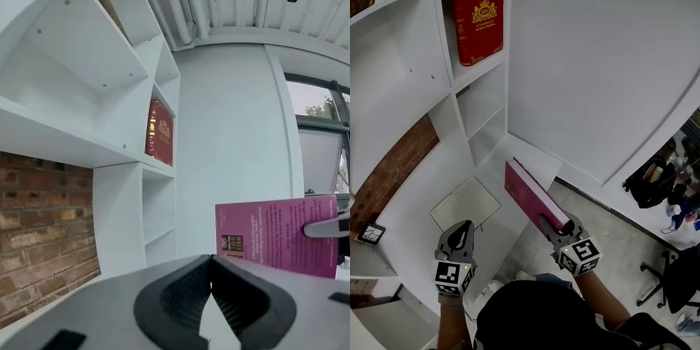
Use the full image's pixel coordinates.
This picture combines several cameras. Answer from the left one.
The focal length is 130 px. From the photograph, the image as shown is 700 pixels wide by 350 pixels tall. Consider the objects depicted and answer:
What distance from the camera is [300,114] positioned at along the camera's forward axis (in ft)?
3.228

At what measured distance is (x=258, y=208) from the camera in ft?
0.726

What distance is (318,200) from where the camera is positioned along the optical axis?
144 millimetres

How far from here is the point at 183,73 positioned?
116.6 cm

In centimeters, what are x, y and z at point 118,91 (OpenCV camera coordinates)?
(-23.3, -32.6, 49.5)

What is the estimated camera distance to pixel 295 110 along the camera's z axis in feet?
3.584

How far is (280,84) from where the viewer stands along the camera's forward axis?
2.718 feet

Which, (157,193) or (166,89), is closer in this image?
(157,193)

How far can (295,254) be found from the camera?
0.481 feet

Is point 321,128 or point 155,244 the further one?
point 321,128

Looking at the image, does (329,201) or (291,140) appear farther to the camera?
(291,140)

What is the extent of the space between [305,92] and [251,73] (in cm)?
98.5

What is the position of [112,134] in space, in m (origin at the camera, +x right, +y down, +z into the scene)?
(-0.224, -0.144, 0.468)

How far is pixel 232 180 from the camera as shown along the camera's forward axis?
0.872 m

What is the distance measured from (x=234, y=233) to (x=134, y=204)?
30.1 cm

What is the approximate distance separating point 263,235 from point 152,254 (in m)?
0.634

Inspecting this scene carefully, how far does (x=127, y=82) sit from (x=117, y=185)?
1.282 feet
